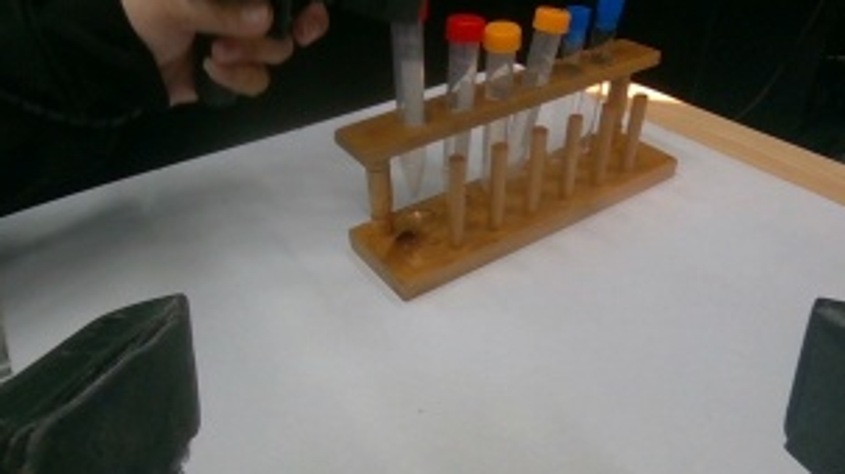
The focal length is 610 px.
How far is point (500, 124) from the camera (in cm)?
37.1
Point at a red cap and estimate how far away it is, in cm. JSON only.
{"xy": [464, 26], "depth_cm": 33.1}
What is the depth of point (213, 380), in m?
0.315
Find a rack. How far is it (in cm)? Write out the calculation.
Location: (436, 238)
Edges: (489, 100), (534, 241)
Span in the image = √((534 - 489)² + (241 - 100)²) = 148 px
True span ≈ 9.2 cm
Distance from the camera = focal length · true span / span in the image = 610 · 9.2 / 148 = 37.9 cm
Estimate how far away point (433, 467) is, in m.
0.270
